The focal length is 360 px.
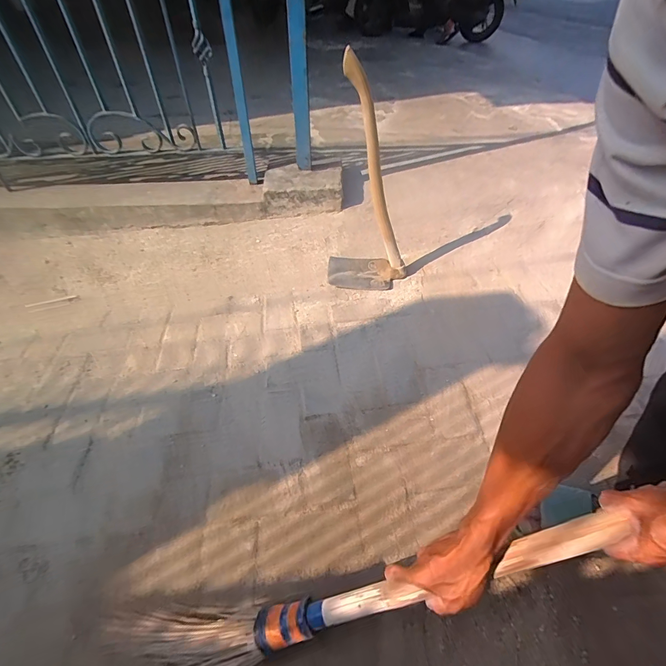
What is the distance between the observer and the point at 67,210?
1365mm

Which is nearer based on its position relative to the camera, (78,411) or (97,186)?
(78,411)

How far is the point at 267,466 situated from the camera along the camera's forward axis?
807 millimetres

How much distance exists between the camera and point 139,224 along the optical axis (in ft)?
4.646

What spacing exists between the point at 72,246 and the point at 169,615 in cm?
135.2

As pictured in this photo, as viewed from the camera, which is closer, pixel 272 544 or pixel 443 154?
pixel 272 544

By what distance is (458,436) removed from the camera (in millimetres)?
828

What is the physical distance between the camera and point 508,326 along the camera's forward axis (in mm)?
1061

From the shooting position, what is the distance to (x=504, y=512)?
382 millimetres

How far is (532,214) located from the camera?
1.449 meters

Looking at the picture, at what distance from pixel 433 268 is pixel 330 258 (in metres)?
0.375

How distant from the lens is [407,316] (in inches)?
44.07

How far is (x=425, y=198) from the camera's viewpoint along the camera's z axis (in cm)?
149.5

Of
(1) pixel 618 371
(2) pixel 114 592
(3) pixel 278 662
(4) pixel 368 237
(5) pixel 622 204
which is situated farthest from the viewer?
(4) pixel 368 237

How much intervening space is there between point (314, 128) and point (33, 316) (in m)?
1.590

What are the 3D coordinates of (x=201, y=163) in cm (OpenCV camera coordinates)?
(-59.9, -77.3, 161.5)

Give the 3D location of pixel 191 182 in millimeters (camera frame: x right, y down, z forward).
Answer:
(-600, -637, 1508)

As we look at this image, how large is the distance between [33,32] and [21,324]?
95.4 cm

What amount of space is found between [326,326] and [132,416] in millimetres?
579

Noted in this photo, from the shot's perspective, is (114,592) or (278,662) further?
(114,592)

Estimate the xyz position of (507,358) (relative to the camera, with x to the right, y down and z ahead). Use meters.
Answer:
(0.476, 0.069, 0.972)

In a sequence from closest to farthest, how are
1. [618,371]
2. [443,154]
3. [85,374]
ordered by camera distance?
1. [618,371]
2. [85,374]
3. [443,154]

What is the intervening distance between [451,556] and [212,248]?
1292 mm
